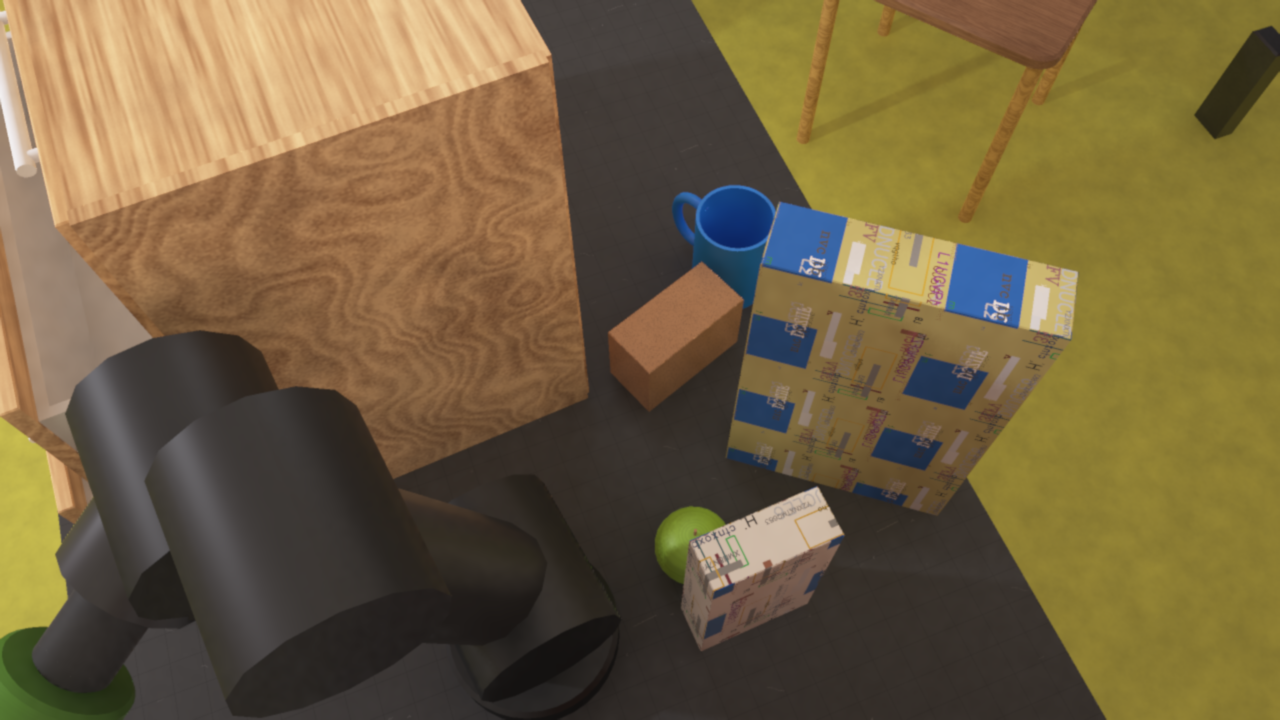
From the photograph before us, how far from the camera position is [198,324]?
60.6 centimetres

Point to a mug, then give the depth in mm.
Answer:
(731, 228), 967 mm

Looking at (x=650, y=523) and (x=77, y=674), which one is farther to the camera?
(x=650, y=523)

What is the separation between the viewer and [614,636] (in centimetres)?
78.8

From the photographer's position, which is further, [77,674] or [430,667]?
[430,667]

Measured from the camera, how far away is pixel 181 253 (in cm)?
55.1

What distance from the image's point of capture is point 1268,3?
2350 mm

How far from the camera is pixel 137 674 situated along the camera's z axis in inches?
31.86

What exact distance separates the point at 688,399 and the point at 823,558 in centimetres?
25.2

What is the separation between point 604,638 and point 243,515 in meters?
0.33

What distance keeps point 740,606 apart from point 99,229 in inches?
18.91

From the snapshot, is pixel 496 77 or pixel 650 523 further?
pixel 650 523

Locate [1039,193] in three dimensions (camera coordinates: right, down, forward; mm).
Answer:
(834, -348, 2092)

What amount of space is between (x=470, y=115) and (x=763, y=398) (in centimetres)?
33.2

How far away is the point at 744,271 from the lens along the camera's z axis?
0.91 metres

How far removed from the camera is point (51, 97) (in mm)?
543

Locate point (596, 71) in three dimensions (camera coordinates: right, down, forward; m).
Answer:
(-0.048, -0.321, 1.116)

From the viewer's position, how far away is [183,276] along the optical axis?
56.7 centimetres
